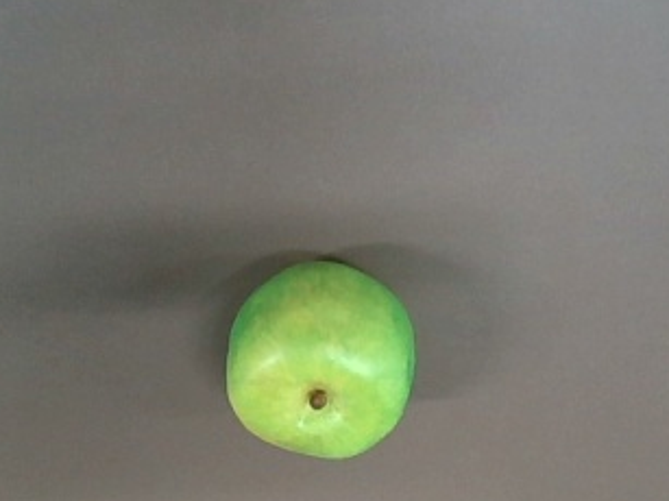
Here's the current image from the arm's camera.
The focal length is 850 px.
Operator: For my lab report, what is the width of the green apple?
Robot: About 7.4 cm
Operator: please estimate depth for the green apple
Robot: About 32.4 cm
